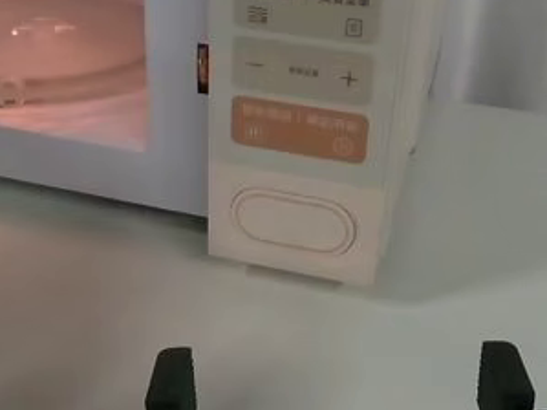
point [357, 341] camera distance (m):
0.328
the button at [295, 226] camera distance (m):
0.330
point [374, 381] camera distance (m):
0.309
